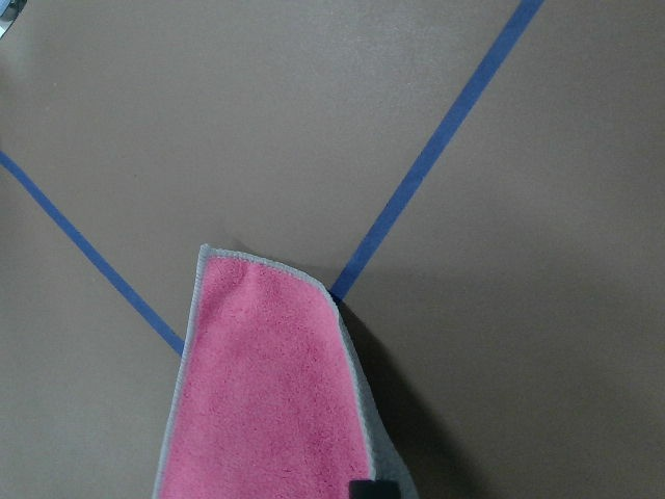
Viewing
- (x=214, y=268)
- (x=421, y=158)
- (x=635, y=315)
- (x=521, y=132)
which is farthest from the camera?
(x=214, y=268)

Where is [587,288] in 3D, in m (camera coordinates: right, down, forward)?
(0.125, 0.020, 0.235)

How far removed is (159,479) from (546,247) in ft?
0.98

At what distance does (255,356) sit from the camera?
30.4 cm

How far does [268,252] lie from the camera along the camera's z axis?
314 mm

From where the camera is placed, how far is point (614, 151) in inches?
9.20

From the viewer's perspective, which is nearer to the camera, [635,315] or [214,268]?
[635,315]

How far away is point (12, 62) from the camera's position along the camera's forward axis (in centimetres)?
44.6

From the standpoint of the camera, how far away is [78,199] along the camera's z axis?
1.302 ft

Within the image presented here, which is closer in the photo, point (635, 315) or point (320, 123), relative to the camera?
point (635, 315)

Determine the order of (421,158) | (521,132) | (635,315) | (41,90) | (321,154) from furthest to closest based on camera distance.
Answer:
(41,90), (321,154), (421,158), (521,132), (635,315)

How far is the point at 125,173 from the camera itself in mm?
376

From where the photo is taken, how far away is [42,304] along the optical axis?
0.41 metres

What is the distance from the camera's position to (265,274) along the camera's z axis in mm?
308

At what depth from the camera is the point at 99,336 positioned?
37.8 centimetres

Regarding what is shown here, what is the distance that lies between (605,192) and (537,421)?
0.12 m

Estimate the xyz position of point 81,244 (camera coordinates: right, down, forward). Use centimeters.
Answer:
(-20.6, -0.2, 39.3)

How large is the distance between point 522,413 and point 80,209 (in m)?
0.36

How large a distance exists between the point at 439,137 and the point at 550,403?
0.15m

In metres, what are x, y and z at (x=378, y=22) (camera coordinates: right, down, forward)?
(0.028, -0.138, 0.292)

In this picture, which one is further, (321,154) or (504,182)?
(321,154)

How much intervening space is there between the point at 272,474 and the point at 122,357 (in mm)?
154

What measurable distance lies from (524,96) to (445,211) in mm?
73
